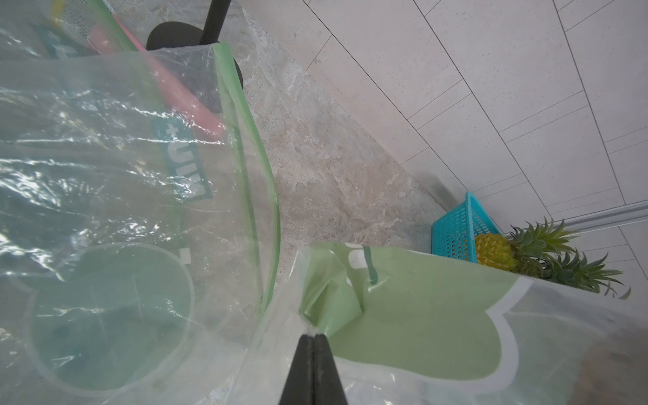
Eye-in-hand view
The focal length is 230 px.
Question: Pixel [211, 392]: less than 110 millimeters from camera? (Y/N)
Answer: N

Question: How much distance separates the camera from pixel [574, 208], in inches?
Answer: 25.0 inches

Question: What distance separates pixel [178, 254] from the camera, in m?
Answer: 0.210 meters

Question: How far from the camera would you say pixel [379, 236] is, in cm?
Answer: 43.6 centimeters

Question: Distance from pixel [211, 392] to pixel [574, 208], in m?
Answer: 0.887 meters

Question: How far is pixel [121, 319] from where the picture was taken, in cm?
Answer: 17.5 centimeters

